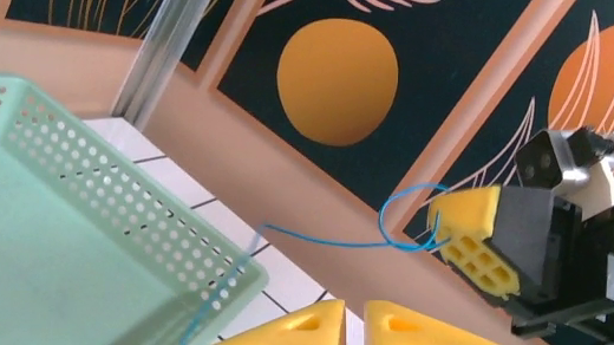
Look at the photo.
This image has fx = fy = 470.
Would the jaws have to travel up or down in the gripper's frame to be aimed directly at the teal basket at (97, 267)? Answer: Down
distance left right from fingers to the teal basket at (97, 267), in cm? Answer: Left: 23.5 cm
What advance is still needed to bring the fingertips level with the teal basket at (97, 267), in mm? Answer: About 266 mm
